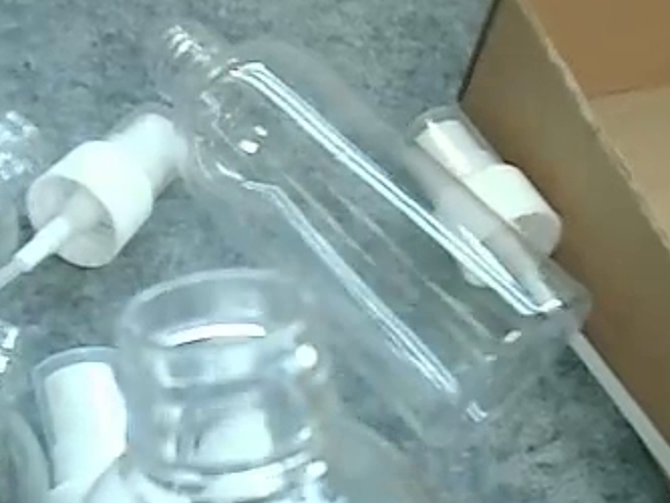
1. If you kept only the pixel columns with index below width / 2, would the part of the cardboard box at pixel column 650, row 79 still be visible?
no
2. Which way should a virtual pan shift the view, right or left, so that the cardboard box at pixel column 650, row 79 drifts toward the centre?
right
